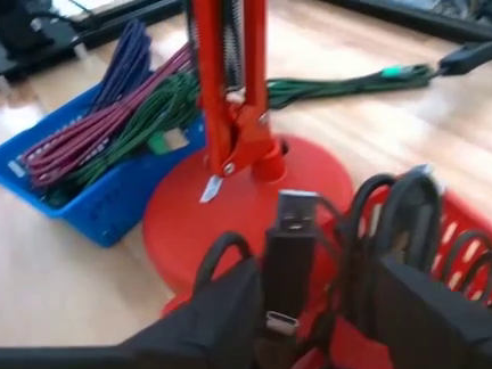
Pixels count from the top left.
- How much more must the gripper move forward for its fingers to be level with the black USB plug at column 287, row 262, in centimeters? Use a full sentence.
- Only counting the approach direction, the black USB plug at column 287, row 262 is forward of the fingertip plane by 1.4 centimeters.
